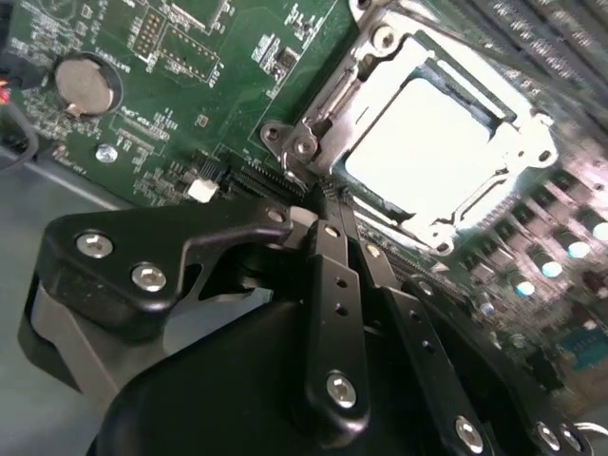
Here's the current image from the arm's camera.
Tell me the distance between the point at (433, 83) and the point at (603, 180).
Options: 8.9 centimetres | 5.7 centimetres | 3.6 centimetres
8.9 centimetres
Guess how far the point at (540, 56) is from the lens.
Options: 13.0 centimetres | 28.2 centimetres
13.0 centimetres
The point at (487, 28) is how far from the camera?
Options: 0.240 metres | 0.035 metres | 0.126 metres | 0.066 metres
0.126 metres
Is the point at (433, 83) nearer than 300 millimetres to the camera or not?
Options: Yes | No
Yes
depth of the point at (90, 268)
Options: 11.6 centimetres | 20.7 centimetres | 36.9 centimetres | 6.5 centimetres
6.5 centimetres
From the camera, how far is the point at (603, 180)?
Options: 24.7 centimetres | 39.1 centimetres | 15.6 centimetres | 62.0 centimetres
15.6 centimetres
